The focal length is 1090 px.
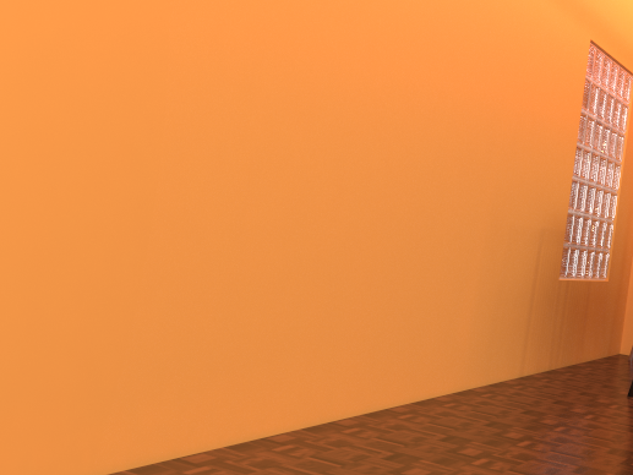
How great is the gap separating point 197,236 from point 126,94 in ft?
1.50

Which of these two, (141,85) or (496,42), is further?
(496,42)

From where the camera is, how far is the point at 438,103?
3.91 meters

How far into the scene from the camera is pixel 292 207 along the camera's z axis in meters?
3.07

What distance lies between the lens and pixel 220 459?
2767 mm

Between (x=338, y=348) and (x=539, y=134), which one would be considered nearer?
(x=338, y=348)

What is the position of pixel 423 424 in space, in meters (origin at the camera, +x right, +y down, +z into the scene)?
(0.35, 0.62, 3.65)

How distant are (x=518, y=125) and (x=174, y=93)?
2.53m

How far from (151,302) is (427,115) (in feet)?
5.33

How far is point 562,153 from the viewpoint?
212 inches

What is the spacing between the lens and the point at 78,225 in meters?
2.28

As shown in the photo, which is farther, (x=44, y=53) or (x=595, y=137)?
(x=595, y=137)

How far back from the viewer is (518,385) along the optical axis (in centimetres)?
493

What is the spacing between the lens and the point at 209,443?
2.85m

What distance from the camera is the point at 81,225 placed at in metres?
2.29

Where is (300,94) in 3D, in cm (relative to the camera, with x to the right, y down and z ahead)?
(-4, -40, 303)

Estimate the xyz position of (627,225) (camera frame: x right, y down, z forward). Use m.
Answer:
(1.94, -0.07, 6.83)

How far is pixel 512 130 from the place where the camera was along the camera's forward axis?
466 cm

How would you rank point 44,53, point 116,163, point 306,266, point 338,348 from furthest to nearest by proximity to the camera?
point 338,348 > point 306,266 > point 116,163 > point 44,53

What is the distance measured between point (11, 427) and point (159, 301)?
0.51 meters

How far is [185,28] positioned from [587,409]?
2.69 m

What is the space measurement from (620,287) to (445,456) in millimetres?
3987

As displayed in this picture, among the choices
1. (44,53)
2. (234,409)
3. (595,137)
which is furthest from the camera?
(595,137)
